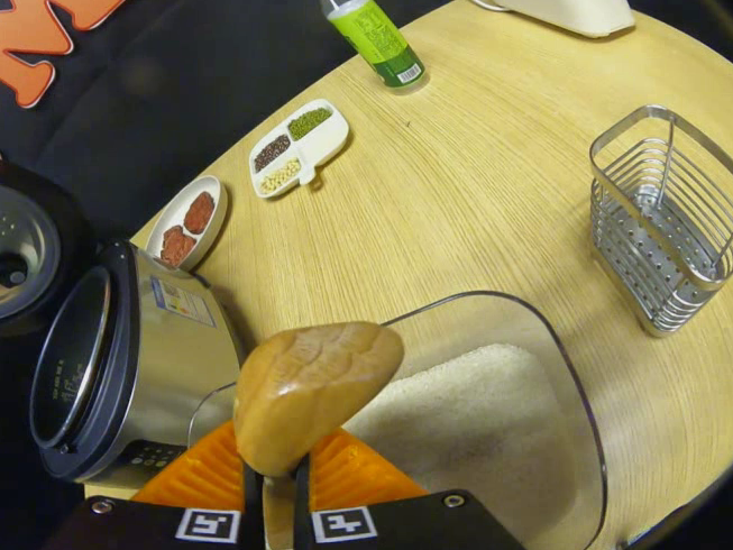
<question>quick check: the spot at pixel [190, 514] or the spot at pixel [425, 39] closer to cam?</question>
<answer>spot at pixel [190, 514]</answer>
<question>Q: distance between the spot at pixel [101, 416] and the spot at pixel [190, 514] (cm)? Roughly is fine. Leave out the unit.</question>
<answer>15</answer>
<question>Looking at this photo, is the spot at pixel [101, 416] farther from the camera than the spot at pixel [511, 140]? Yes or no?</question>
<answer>No</answer>
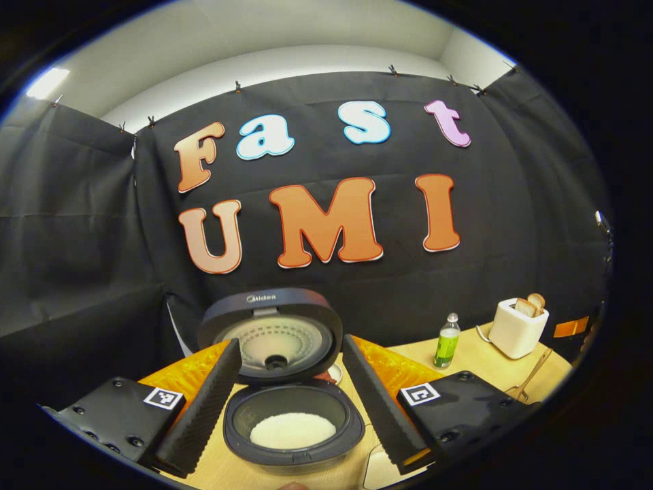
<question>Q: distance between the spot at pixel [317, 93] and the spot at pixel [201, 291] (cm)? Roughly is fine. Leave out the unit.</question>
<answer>112</answer>
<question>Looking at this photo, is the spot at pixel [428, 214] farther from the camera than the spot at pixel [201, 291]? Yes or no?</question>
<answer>No</answer>
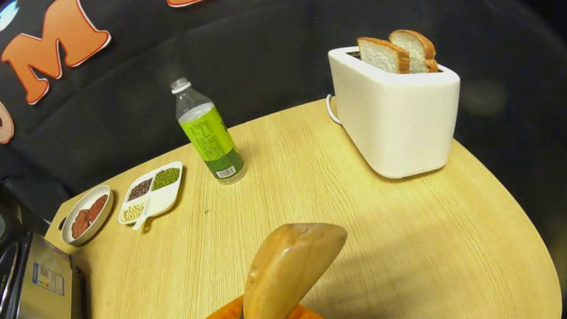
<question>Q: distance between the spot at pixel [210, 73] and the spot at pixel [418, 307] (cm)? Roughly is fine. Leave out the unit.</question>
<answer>61</answer>
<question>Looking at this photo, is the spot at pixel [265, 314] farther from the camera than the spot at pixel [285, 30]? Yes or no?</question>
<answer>No</answer>
